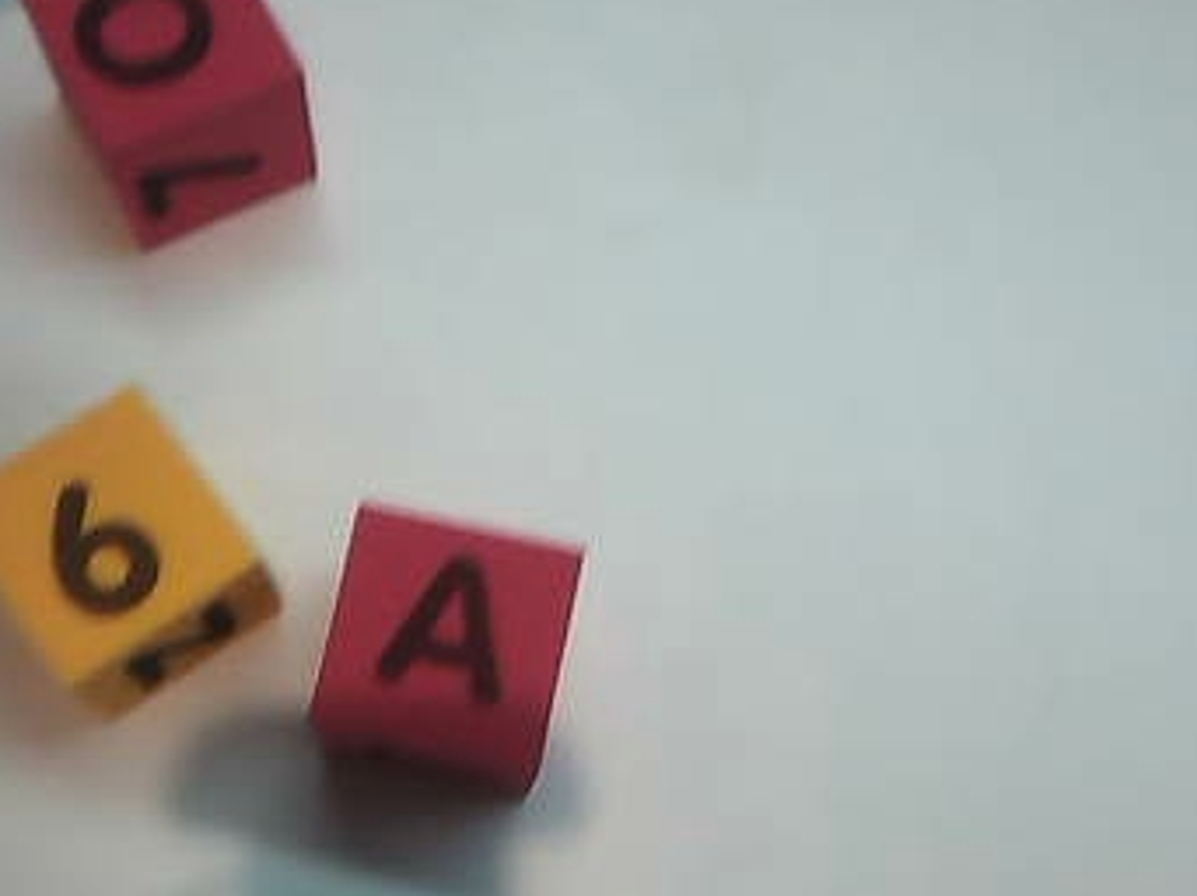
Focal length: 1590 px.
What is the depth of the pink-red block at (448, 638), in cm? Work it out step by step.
Physical size ≈ 5.1 cm
Endpoints: (421, 759), (473, 530)
Size in pixels = √((473 − 421)² + (759 − 530)²) = 235 px
Depth = focal length × physical size ÷ size in pixels = 1590 × 5.1 ÷ 235 = 34.5 cm
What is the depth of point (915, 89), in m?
0.435
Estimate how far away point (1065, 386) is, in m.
0.416
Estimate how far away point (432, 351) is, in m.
0.409
